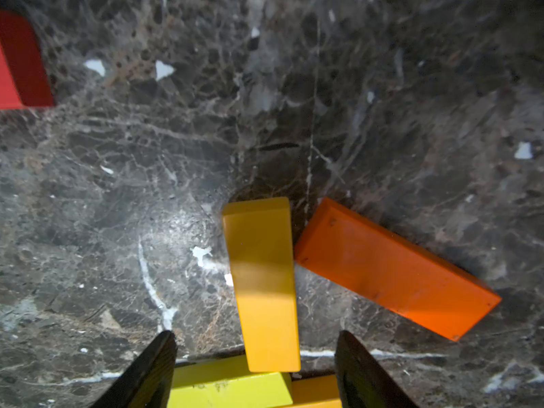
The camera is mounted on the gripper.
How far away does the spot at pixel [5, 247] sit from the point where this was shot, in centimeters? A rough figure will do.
The camera is 12 cm from the spot at pixel [5, 247].
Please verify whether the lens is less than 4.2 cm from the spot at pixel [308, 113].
nope
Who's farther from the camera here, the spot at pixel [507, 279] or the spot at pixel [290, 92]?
The spot at pixel [507, 279] is the more distant one.
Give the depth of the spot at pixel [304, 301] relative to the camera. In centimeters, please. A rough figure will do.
Approximately 13 cm.
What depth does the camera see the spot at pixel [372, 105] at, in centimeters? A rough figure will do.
Approximately 10 cm.
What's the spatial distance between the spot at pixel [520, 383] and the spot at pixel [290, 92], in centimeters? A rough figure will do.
My estimate is 21 cm.
